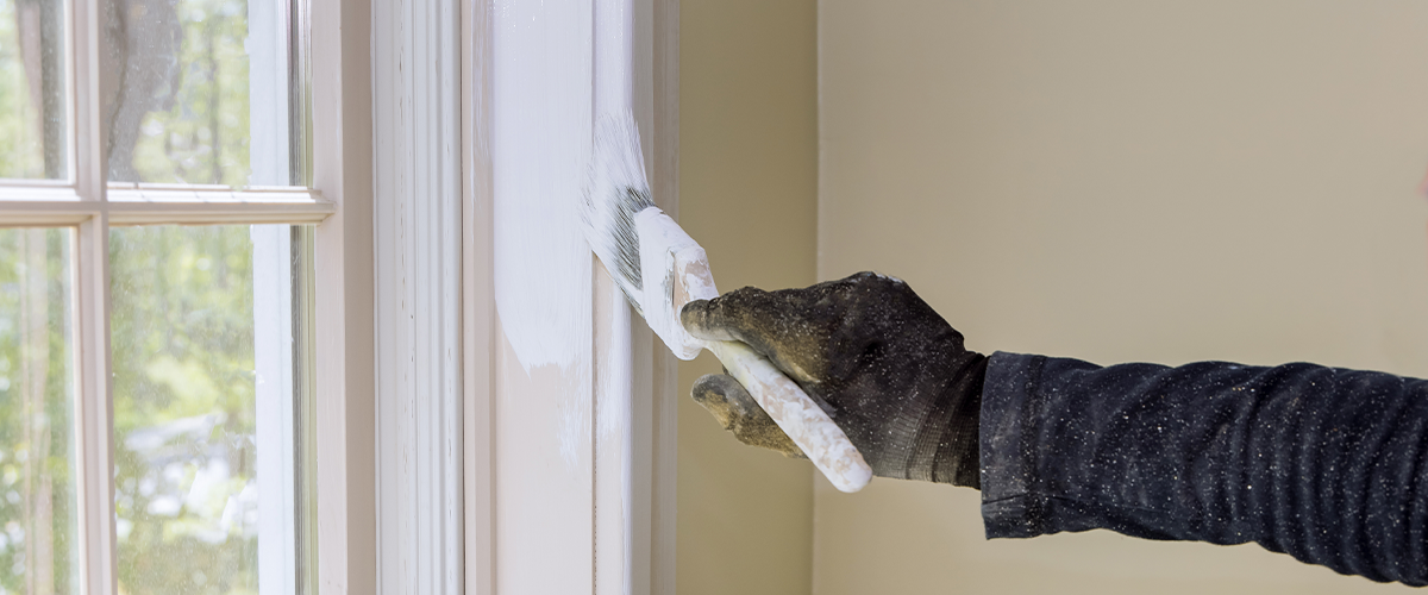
narrower than 0.065 m, the black glove?
No
how far the brush handle at 795,415 from the black glove at 855,373
0.07 m
When you look at this picture and think about how far things are from the camera, which would you say is nearer, the brush handle or the paintbrush?
The brush handle
